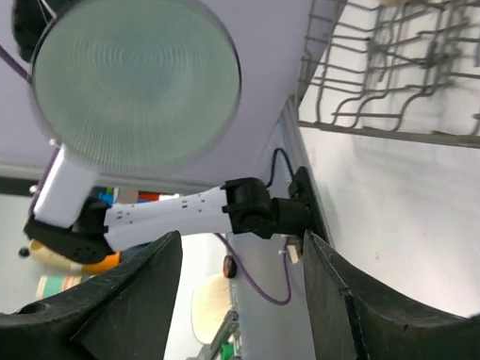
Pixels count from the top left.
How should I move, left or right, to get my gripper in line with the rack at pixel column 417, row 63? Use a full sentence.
In the photo, the rack at pixel column 417, row 63 is found to the right of the gripper.

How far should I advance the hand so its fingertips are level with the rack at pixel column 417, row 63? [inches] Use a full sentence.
In the pointing direction, the distance still to close between the jaws and the rack at pixel column 417, row 63 is 11.9 in.

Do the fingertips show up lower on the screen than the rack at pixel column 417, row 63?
Yes.

